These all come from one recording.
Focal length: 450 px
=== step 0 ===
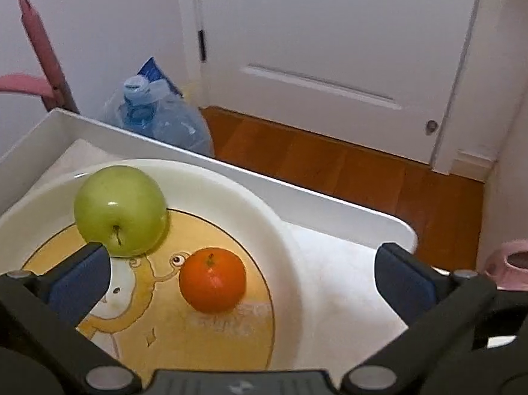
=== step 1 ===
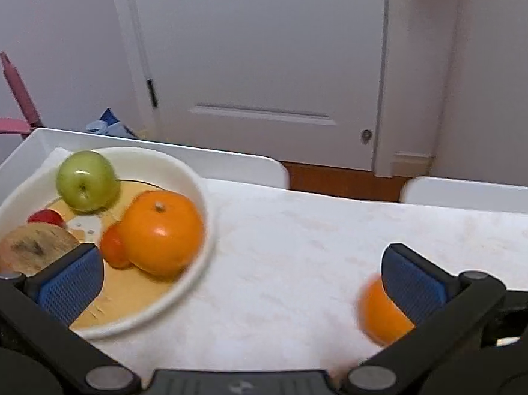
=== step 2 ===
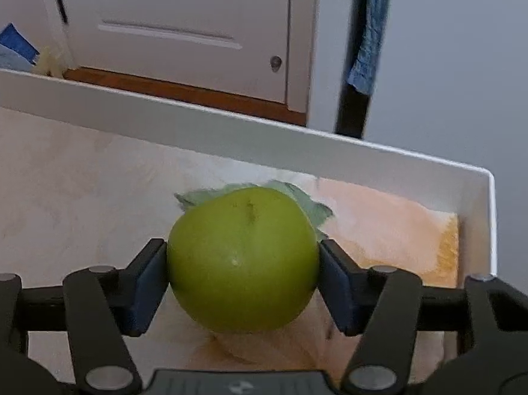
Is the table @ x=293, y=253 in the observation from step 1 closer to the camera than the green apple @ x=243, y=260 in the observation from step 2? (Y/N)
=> N
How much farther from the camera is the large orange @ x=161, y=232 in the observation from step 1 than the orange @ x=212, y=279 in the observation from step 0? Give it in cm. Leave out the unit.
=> 7
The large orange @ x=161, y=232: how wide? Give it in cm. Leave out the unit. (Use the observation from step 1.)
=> 6
